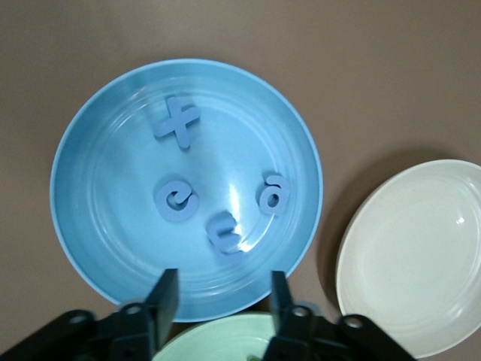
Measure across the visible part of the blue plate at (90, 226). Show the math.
Real size: about 19.2 cm
Opposite edges: (57, 150), (316, 227)
Size in pixels = sqrt((316 - 57)^2 + (227 - 150)^2) = 270 px
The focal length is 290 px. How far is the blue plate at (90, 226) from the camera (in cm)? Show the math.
Distance = focal length * real size / size in pixels = 290 * 19.2 / 270 = 20.6 cm
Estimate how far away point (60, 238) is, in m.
0.19
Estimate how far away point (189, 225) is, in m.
0.23
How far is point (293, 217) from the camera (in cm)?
24.3
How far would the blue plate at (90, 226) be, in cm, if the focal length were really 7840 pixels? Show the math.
Distance = focal length * real size / size in pixels = 7840 * 19.2 / 270 = 557.5 cm
